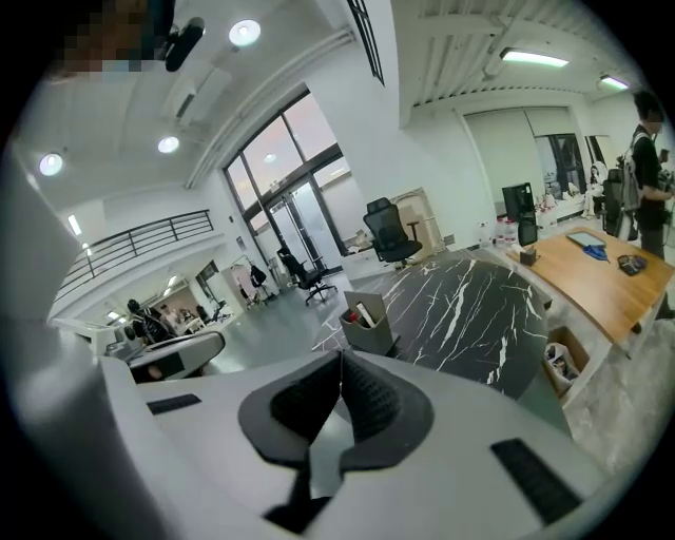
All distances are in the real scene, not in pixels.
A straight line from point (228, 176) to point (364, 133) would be 434.4 centimeters long.
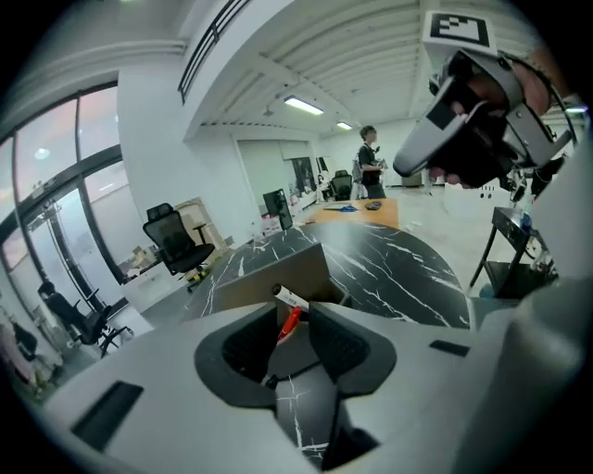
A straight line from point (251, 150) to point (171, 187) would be 229.9 centimeters long.
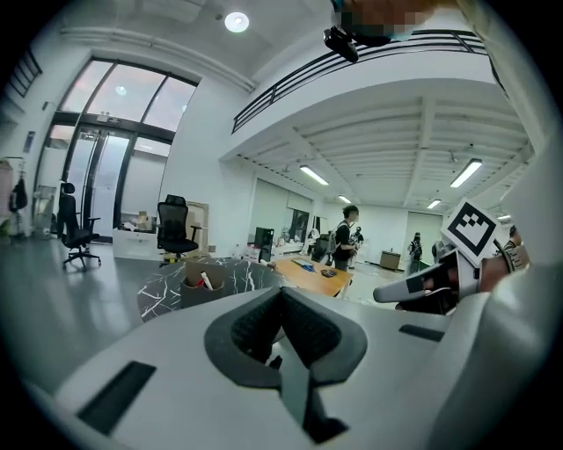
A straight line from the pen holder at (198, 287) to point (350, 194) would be 563.8 centimeters long.
